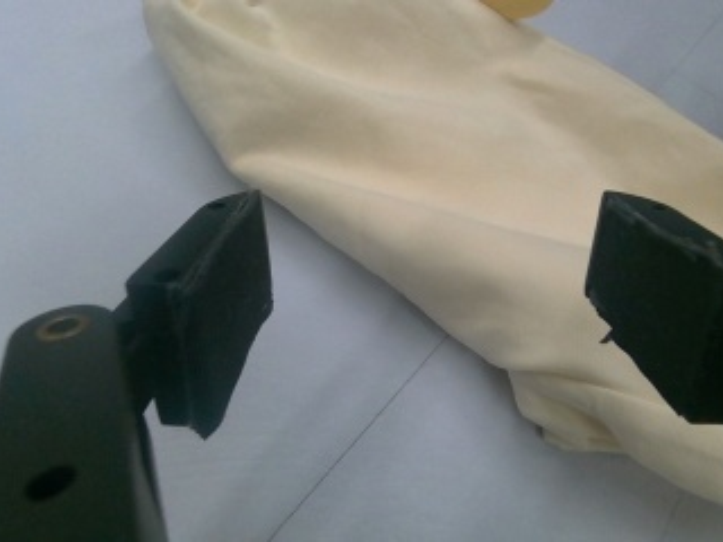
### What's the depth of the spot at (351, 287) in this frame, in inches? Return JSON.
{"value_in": 7.2}

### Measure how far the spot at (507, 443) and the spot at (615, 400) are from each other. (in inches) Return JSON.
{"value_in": 1.5}

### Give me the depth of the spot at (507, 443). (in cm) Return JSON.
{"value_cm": 15.9}

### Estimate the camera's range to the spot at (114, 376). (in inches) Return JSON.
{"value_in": 2.6}

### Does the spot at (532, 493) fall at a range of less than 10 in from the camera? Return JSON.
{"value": true}

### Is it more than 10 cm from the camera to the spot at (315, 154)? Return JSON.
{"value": true}

